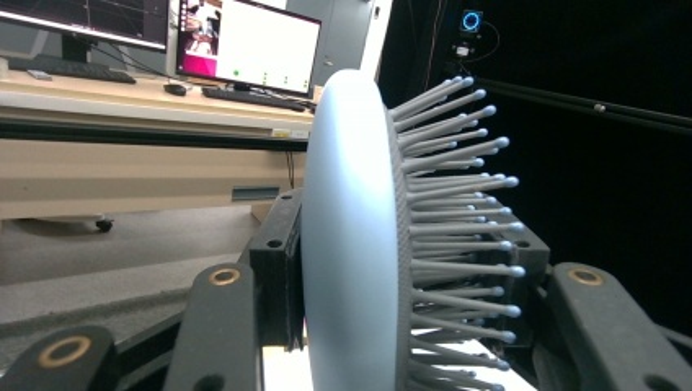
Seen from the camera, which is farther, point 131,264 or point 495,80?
point 131,264

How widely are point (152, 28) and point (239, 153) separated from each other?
1.998 ft

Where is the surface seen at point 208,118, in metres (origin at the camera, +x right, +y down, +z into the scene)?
(-0.486, -0.273, 1.238)

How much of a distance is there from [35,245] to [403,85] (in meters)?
1.661

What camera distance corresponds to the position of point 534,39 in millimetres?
1165

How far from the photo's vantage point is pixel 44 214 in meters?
1.141

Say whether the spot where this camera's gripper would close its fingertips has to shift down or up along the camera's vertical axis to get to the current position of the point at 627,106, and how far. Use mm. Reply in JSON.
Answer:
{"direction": "up", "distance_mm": 248}

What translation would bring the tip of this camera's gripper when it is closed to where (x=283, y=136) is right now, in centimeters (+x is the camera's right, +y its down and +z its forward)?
(-26.7, -24.9, 132.1)

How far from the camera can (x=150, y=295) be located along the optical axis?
4.441ft

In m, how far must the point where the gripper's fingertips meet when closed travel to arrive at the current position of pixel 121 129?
0.968

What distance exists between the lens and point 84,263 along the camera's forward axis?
1.439 metres

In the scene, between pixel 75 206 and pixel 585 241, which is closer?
pixel 585 241

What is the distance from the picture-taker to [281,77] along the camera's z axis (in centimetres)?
169.9

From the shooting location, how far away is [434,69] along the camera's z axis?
136.2 cm

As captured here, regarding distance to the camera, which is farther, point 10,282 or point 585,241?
point 10,282

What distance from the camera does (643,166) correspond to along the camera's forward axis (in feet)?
3.038

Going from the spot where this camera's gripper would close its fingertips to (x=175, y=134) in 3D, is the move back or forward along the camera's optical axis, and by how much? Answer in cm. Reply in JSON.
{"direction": "forward", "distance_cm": 83.5}

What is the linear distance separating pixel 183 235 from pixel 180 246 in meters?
0.109

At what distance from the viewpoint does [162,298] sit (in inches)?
53.34

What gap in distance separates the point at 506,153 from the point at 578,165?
0.810ft

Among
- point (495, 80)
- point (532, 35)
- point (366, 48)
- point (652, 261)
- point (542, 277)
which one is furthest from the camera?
point (366, 48)

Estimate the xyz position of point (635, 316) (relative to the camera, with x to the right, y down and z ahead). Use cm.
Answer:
(5.2, 2.2, 6.3)

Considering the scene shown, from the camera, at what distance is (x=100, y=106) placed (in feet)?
3.412

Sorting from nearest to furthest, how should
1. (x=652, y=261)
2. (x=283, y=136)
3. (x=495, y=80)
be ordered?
(x=652, y=261), (x=495, y=80), (x=283, y=136)

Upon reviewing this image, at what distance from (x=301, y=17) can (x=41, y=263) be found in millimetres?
1500

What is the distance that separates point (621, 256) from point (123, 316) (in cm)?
159.0

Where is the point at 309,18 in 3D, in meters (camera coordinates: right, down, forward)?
(-0.177, -0.834, 1.659)
